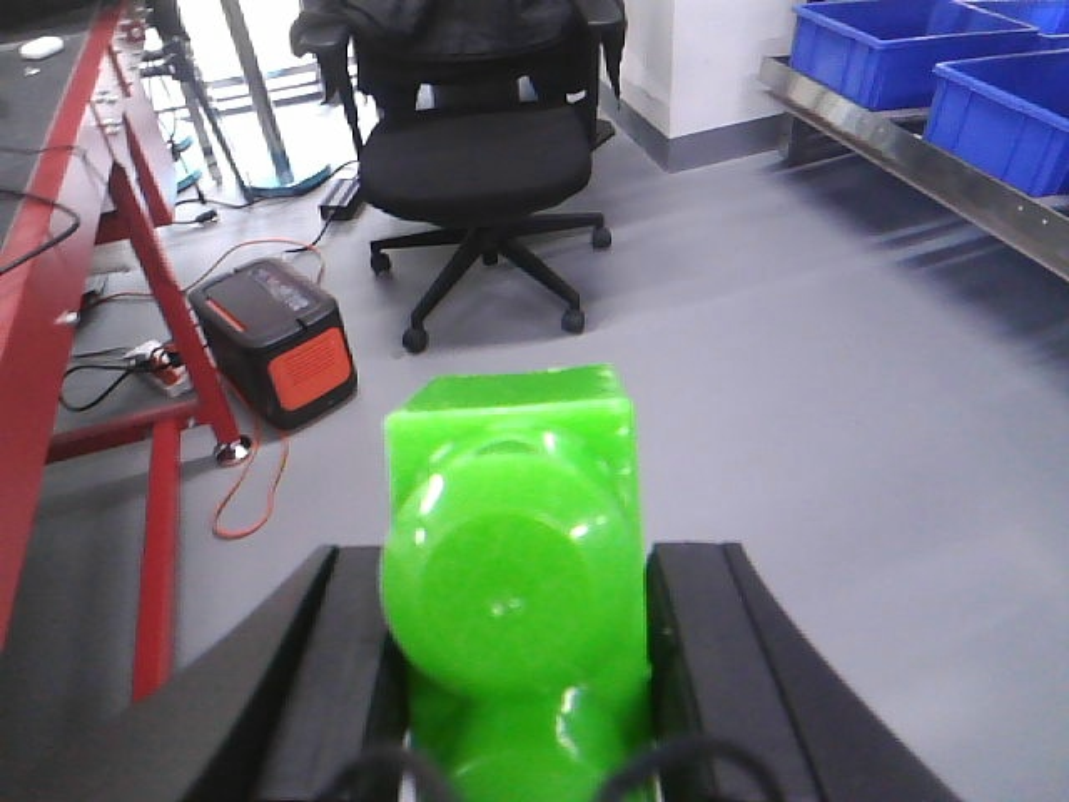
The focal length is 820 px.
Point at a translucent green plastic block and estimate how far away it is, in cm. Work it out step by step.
Position in the image: (513, 602)
Edge pixels: (383, 592), (642, 581)
Span in the image = √((642 − 383)² + (592 − 581)²) = 259 px
Actual span ≈ 2.9 cm
Depth = focal length × actual span ÷ span in the image = 820 × 2.9 ÷ 259 = 9.2 cm
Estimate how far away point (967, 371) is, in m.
1.708
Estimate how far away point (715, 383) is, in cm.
175.2
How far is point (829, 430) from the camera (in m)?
1.619
